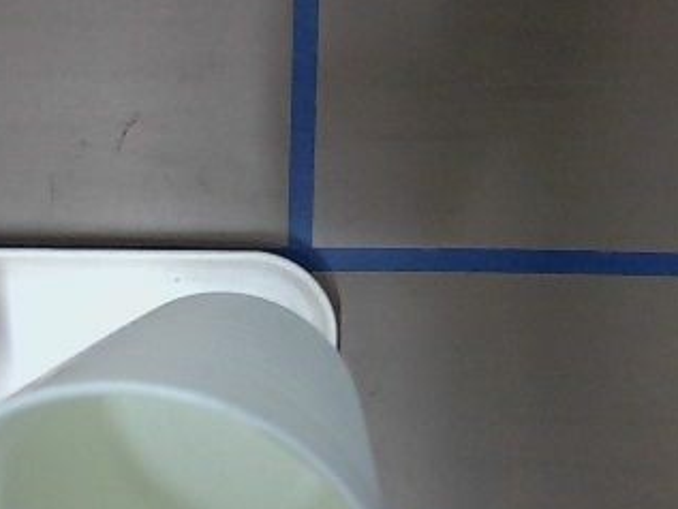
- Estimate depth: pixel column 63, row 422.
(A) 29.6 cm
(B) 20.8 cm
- (B) 20.8 cm
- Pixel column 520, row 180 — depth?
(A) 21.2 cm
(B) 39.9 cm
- (B) 39.9 cm
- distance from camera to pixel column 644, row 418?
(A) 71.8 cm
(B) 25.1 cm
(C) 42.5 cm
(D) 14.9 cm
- (C) 42.5 cm
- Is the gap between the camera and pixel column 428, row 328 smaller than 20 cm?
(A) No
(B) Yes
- (A) No
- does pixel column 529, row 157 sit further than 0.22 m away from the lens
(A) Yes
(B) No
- (A) Yes
